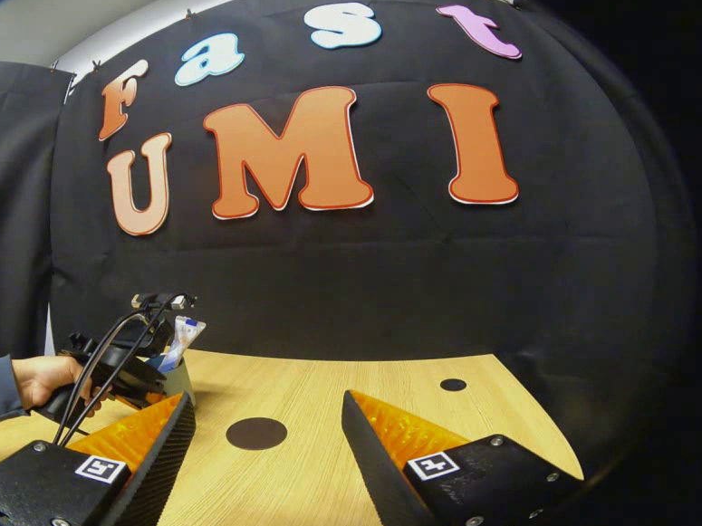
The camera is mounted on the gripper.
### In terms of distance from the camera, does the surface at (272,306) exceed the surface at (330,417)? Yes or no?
yes

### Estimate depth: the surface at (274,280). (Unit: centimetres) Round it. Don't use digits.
sixty-one centimetres

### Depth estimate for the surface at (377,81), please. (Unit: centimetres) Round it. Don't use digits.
fifty centimetres

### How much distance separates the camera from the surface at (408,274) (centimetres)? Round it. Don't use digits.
fifty-seven centimetres

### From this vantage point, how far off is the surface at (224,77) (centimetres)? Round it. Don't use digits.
fifty-four centimetres

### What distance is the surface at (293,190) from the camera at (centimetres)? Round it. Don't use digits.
fifty-six centimetres

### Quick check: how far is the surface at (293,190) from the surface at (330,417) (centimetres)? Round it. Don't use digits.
forty-eight centimetres

